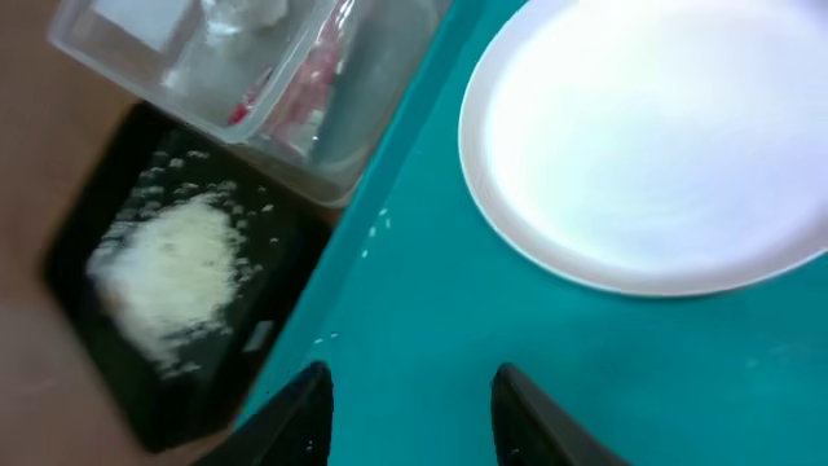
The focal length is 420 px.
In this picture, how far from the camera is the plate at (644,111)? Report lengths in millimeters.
216 millimetres
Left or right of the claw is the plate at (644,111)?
Right
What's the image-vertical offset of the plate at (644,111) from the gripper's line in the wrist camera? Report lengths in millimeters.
38 millimetres up
